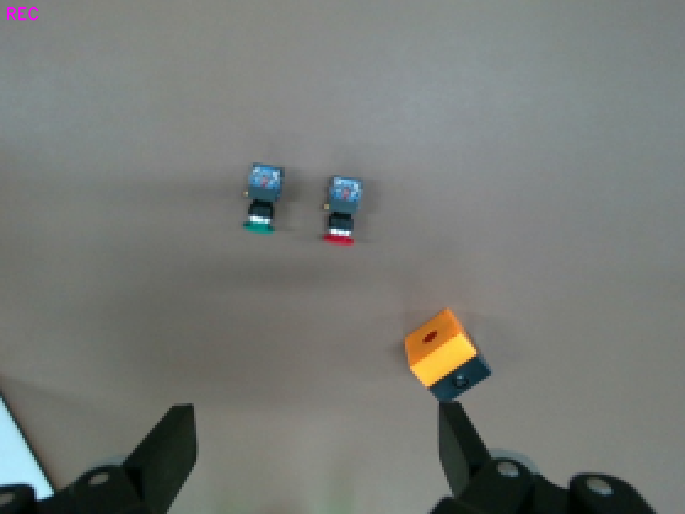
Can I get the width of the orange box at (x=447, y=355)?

About 3.1 inches.

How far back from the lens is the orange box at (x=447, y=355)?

About 18.5 inches.

